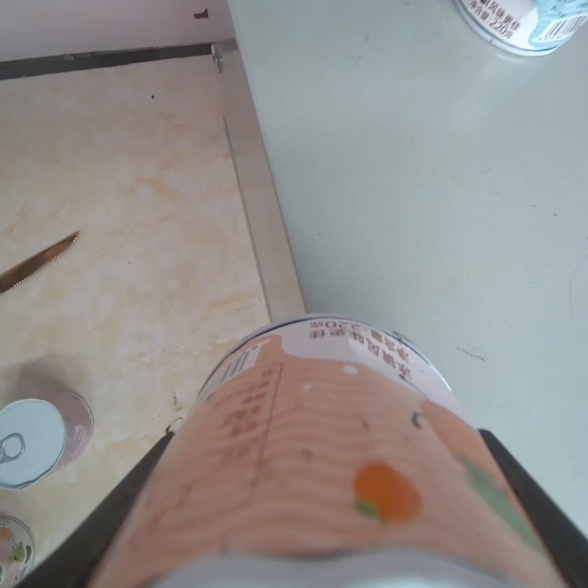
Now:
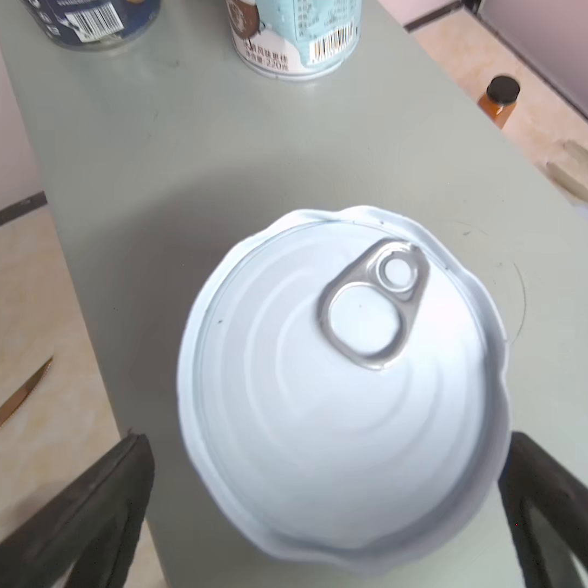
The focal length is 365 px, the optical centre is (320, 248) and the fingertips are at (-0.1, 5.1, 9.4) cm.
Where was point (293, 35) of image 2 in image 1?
[546, 6]
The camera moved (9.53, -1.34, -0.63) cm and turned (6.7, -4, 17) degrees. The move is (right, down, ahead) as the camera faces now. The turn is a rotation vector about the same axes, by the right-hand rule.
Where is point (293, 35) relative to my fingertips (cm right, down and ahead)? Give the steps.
In image 1: (546, 6)
Lens distortion: small
Without the rotation = (546, 6) rotated by (-6.7, 4, -17) degrees = (490, 0)
Shift in x = 490 - 293 = 197 px
Pixels from centre = 490 - 320 = 170 px
Depth = (focal length × move right - pixels from centre × move ahead) / shift = (365 × 9.53 - 170 × (-0.63)) / 197 = (3478.45 - (-107.1)) / 197 = 3585.55 / 197 = 18.2 cm
Right of the camera ≈ -1.3 cm
Down from the camera ≈ -9.9 cm
Offset = (right, down, depth) - fingertips = (-1.3, -9.9, 18.2) - (-0.1, 5.1, 9.4) = (-1.2, -15.0, 8.8) cm
If I closed now, would that point be between the fingertips? no
